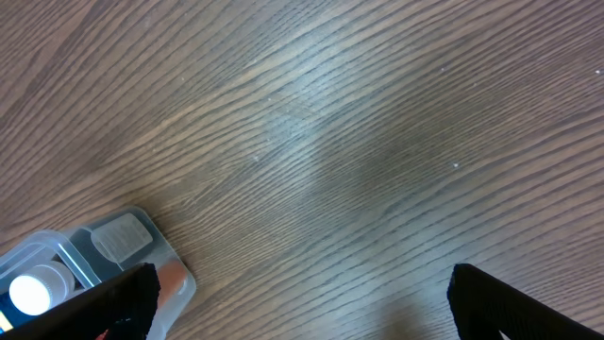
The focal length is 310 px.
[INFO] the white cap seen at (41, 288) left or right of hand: left
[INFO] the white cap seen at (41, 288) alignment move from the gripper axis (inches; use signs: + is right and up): [-7, -3]
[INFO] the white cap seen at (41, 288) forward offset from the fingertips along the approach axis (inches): 3
